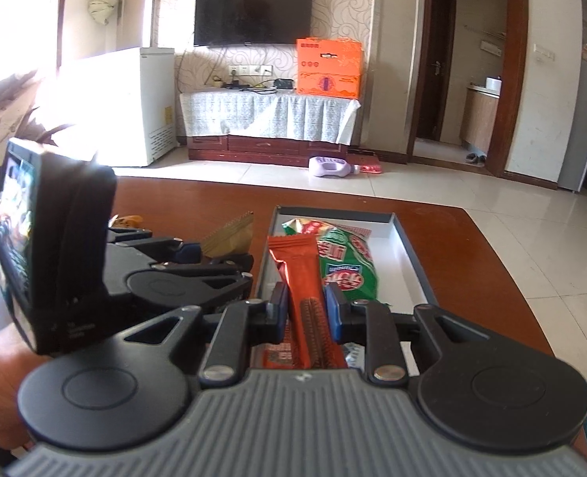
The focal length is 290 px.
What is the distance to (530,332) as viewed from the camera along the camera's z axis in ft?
0.898

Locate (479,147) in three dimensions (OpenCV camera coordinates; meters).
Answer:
(2.257, -1.074, 2.903)

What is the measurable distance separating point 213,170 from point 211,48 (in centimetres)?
119.9

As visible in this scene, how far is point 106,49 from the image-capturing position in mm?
2156

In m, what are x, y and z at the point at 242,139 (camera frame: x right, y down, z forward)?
(-0.393, -0.756, 2.133)

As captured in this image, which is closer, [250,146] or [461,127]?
[250,146]

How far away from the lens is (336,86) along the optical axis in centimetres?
180.7

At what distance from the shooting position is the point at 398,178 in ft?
6.946

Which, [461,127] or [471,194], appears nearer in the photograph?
[471,194]

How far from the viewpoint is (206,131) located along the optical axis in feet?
7.016

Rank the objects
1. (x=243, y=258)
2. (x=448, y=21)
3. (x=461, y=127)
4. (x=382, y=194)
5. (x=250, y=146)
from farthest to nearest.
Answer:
(x=461, y=127)
(x=448, y=21)
(x=250, y=146)
(x=382, y=194)
(x=243, y=258)

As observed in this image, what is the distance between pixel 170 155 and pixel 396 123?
79.78 inches

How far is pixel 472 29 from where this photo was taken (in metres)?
2.591

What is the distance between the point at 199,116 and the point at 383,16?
1729 millimetres

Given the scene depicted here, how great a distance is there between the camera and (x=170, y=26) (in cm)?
203.8

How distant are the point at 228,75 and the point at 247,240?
8.326 feet

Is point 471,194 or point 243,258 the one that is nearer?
point 243,258

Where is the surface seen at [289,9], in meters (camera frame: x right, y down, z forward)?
(-0.052, -1.842, 1.829)

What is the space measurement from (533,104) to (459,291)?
2.980 metres

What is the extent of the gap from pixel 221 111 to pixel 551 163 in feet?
11.093

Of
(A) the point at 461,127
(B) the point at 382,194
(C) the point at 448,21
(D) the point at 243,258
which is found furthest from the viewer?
(A) the point at 461,127

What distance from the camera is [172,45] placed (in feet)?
7.054

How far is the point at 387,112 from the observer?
224.8cm
